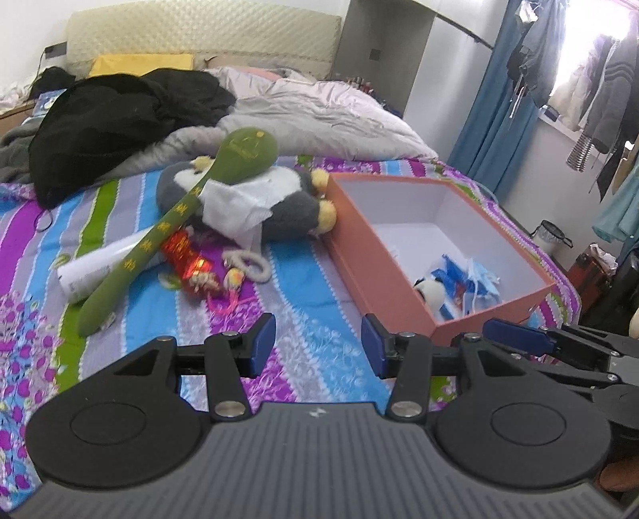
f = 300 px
Which is farther out, the white tube at (92, 268) or the grey penguin plush at (280, 200)?
Answer: The grey penguin plush
What distance separates the open orange box at (399, 280) from the bin at (551, 240)?
Answer: About 204 cm
Tell me if the black garment at (120, 116) is nearer to the camera than 30 cm.
Answer: Nope
What's the straight distance from pixel (539, 273) over to the white cloth at (236, 204)?
Answer: About 53 cm
